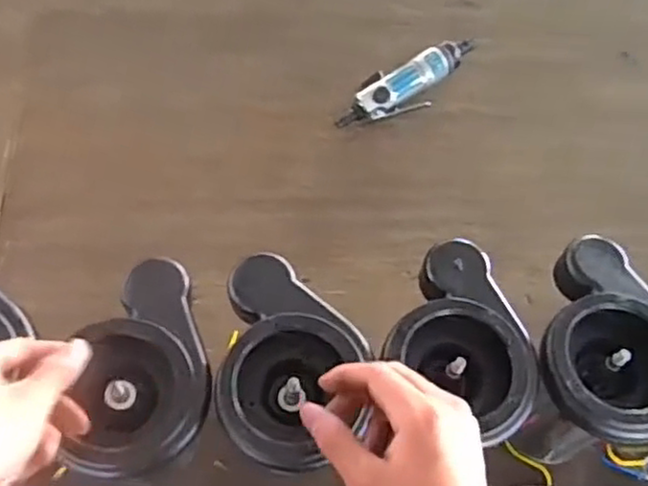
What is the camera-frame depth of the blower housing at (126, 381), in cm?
52.0
